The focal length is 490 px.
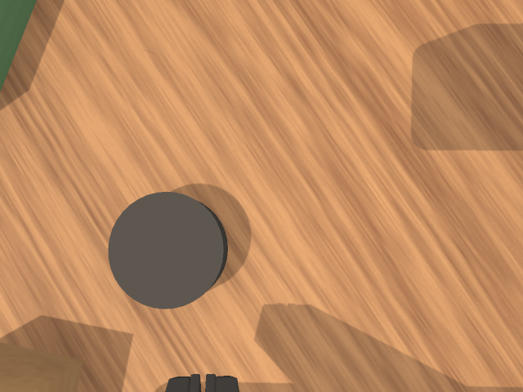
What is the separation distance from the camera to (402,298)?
0.12 meters

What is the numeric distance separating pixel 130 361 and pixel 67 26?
0.298ft

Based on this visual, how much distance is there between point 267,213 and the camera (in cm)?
12.5

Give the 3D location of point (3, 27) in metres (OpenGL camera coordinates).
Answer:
(-0.065, 0.043, -0.120)

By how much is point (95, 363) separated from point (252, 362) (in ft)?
0.13

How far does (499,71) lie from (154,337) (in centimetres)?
11.2

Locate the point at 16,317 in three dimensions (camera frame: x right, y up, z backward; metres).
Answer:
(-0.064, -0.032, -0.123)

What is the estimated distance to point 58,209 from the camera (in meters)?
0.13

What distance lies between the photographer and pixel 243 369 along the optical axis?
122 mm

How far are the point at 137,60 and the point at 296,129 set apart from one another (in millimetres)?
47

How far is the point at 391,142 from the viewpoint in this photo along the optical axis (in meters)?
0.13

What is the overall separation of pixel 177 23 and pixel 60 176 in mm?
51

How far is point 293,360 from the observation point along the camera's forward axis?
12.2 cm

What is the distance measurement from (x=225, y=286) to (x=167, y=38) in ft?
0.22

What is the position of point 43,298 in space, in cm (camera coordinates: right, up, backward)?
(-5.7, -2.7, -12.4)

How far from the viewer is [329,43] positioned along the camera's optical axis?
0.13m

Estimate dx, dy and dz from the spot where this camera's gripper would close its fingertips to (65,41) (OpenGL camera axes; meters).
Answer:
(-0.042, 0.078, -0.040)

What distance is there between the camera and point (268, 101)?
0.13 meters

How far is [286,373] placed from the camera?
0.12 m
